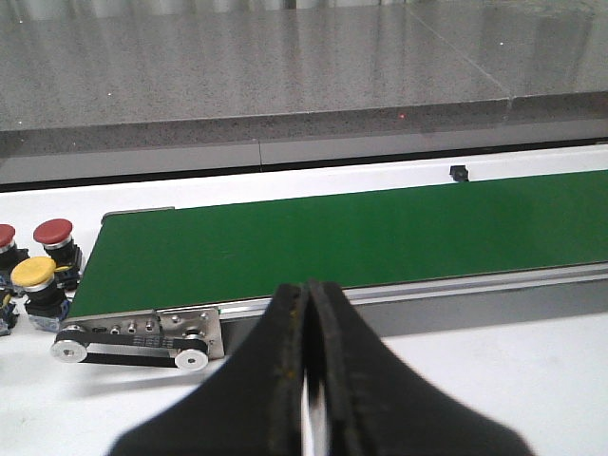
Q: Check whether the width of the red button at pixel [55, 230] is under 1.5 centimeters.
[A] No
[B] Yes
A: A
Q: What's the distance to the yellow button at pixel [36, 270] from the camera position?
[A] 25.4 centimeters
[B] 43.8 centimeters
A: B
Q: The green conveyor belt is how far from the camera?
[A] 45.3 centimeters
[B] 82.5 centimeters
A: A
